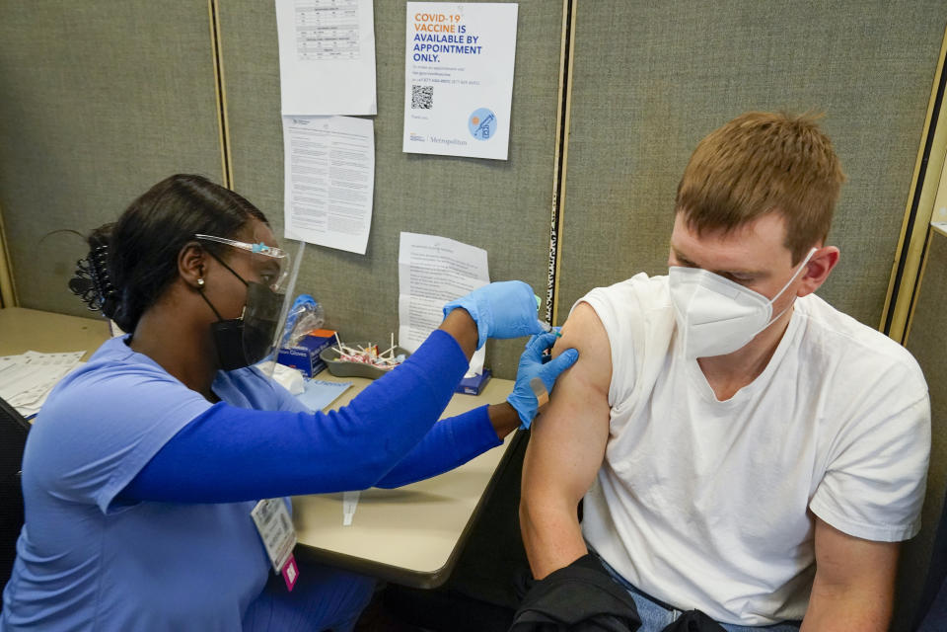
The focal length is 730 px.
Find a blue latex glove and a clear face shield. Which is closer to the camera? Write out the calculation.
Blue latex glove: pixel (500, 310), depth ~ 97.6 cm
Clear face shield: pixel (257, 305), depth ~ 88.1 cm
Depths: 88.1 < 97.6
Closer: clear face shield
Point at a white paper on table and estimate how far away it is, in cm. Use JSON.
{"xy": [435, 285], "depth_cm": 133.2}
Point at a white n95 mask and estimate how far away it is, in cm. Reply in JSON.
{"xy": [719, 311], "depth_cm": 85.0}
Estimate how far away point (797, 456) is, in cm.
89.8
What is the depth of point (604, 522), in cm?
102.2
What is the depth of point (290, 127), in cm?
132.9
